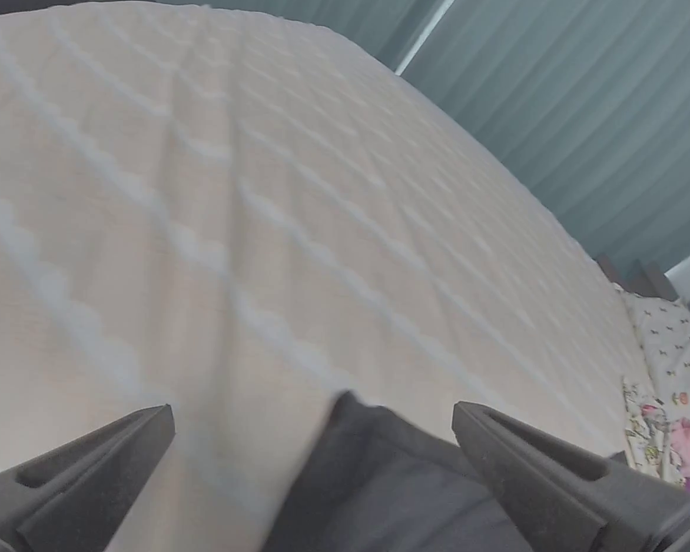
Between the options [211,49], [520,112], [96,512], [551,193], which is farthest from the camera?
[551,193]

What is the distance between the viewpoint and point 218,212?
0.19 metres

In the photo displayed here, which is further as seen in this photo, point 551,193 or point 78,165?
point 551,193

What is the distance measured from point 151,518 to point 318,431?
9.0cm

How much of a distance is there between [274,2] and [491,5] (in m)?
1.02

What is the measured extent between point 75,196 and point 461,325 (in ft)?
1.05

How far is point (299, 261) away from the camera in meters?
0.21

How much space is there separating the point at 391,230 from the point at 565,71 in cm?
139.0

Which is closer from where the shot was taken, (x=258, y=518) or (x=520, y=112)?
(x=258, y=518)

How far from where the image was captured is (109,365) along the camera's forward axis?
0.11 meters

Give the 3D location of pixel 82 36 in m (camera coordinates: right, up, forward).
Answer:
(-0.289, 0.271, 0.208)

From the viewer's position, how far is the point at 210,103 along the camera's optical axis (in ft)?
0.84

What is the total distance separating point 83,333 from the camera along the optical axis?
0.11 metres

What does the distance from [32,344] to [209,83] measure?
1.014ft

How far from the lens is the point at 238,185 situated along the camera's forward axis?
21.3 centimetres

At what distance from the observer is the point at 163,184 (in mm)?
177

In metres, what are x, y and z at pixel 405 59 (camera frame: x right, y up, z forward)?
(0.295, 0.963, 1.186)

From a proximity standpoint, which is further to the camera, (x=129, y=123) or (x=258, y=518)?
(x=129, y=123)

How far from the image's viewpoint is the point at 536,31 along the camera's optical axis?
3.057 ft

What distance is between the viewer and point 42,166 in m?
0.13

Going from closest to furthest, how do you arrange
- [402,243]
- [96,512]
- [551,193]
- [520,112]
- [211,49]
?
[96,512] < [402,243] < [211,49] < [520,112] < [551,193]

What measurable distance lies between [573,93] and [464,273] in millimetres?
1349

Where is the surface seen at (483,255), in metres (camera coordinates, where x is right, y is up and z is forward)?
(0.190, 0.026, 0.404)
